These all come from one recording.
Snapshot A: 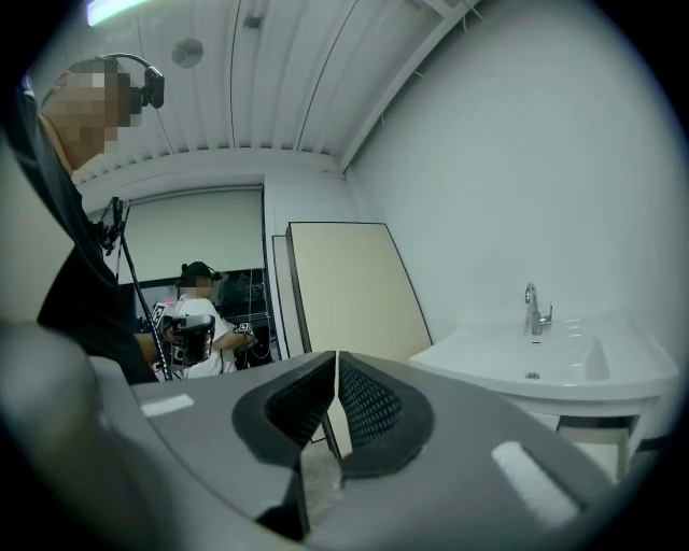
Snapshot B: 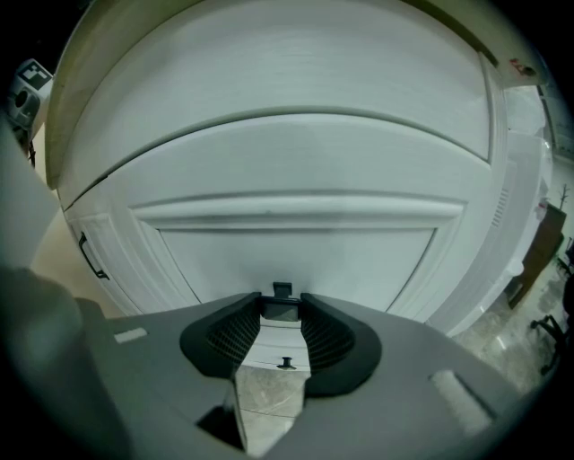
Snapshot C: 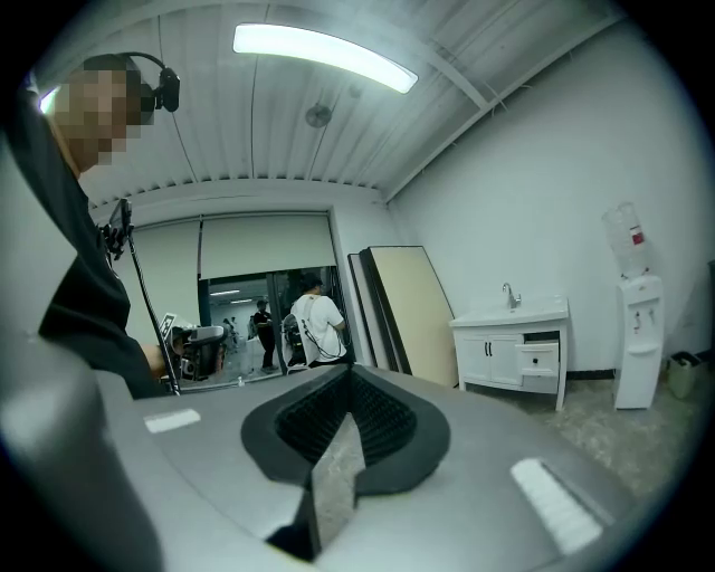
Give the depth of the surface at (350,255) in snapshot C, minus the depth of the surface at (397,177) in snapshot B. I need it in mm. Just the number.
2143

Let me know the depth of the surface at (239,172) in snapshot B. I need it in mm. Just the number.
73

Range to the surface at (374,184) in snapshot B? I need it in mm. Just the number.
66

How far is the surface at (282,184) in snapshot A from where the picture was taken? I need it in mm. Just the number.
1656

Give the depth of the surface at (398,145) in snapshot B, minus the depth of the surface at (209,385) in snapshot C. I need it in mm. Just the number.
-1448

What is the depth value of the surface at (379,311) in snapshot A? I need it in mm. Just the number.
1121

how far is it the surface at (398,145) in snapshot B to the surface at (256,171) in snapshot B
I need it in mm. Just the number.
78

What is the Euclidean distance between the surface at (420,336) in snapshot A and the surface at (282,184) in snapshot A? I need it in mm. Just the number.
2016

